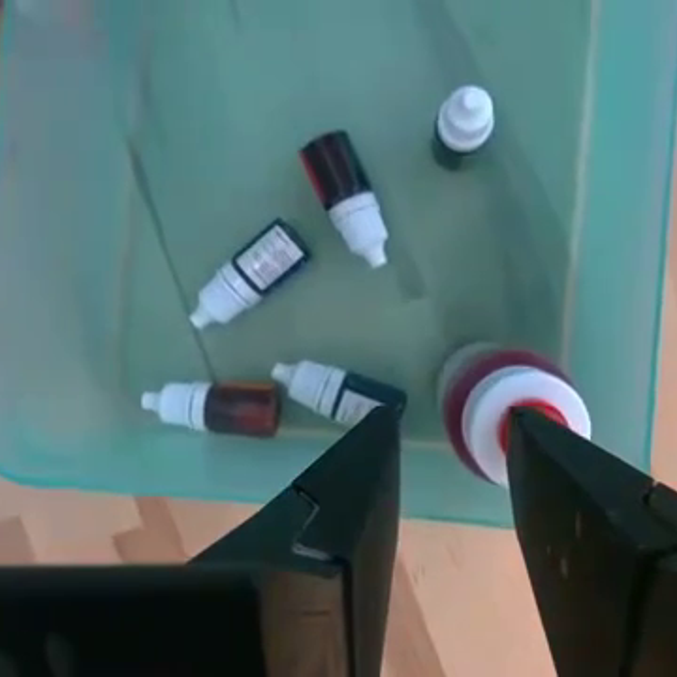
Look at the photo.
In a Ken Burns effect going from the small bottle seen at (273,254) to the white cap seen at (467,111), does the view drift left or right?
right

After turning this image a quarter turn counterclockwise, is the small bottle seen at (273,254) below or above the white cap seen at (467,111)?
below

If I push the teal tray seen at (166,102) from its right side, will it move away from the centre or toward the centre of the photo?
away from the centre

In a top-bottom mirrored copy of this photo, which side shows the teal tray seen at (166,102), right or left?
left

